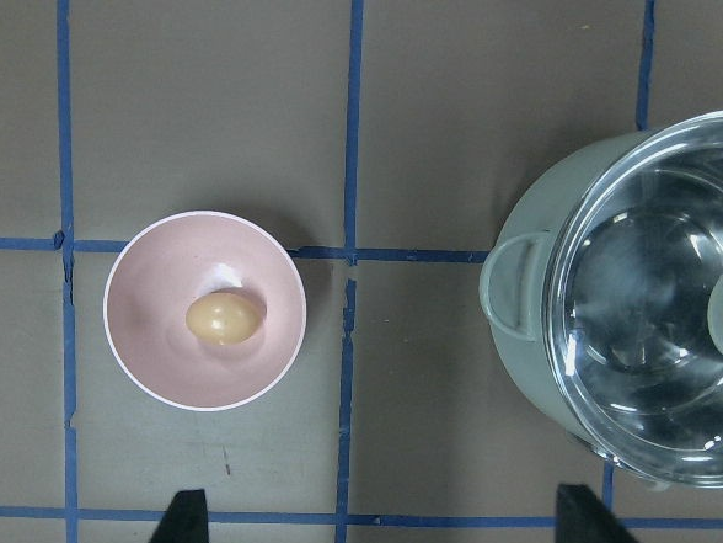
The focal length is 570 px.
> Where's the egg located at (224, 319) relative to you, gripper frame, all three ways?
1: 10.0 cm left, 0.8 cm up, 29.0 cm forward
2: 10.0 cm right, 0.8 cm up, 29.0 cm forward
1
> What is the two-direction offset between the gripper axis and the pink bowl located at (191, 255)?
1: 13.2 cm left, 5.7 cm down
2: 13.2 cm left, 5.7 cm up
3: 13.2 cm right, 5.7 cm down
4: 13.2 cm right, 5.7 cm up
2
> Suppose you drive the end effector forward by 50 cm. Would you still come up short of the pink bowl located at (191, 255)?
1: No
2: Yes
1
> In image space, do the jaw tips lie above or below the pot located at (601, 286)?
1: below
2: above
1
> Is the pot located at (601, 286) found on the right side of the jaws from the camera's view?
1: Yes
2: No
1
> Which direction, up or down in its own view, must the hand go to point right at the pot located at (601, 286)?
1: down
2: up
2
